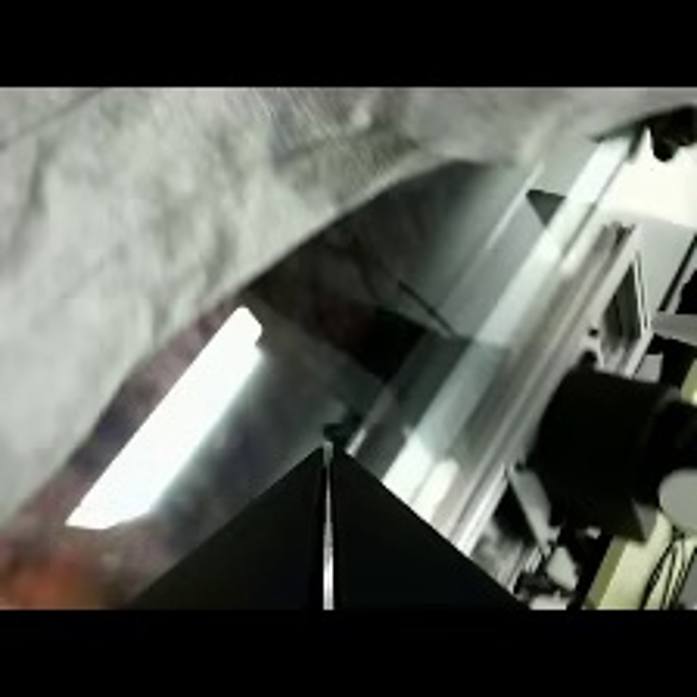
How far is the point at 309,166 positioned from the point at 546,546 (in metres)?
0.416

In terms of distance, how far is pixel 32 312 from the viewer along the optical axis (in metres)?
0.245

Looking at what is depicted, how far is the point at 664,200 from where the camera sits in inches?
26.77

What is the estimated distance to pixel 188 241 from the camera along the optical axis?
284 mm

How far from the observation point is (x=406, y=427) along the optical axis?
44.7cm

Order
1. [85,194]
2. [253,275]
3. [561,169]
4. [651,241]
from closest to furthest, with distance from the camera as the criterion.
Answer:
[85,194] < [253,275] < [561,169] < [651,241]

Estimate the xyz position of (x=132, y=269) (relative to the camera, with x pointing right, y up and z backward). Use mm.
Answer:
(-69, 33, -268)

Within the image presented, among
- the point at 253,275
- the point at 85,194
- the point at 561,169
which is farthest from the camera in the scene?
the point at 561,169

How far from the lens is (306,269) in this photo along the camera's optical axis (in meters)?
0.346

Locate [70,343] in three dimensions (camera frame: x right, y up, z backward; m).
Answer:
(-0.089, 0.006, -0.260)

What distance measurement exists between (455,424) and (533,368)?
0.332 ft

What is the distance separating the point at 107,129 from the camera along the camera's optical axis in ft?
0.802

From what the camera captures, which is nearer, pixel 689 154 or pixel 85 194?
pixel 85 194

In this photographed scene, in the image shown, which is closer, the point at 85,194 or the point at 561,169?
the point at 85,194

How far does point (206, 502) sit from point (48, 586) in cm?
7.9

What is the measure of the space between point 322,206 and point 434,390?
0.535 feet

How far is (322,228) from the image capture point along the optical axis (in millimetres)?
344

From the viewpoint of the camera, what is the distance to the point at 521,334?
522mm

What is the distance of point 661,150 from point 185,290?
467 mm

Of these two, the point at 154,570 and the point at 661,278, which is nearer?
the point at 154,570

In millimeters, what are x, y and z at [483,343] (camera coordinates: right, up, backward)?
(103, 11, -482)

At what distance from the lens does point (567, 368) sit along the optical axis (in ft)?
1.806

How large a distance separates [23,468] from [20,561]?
0.040 meters
